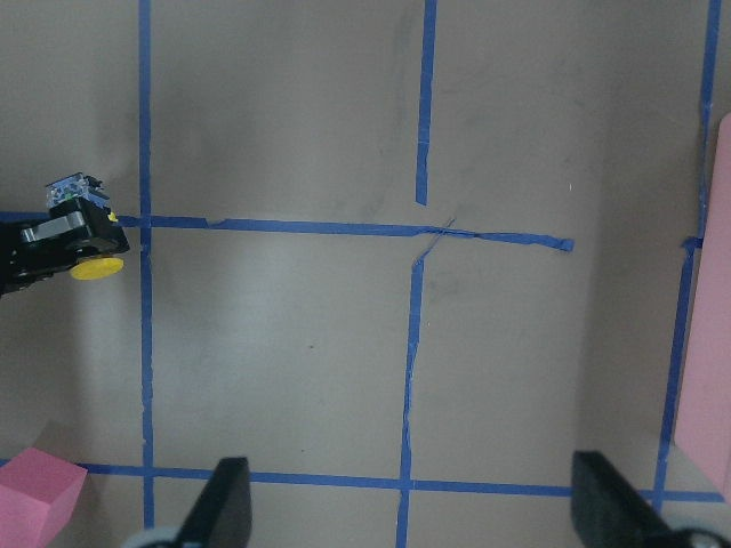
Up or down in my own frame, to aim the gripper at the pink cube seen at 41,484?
down
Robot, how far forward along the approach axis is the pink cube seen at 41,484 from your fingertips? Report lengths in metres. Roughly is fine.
about 0.29 m
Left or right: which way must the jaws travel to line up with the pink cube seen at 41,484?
left
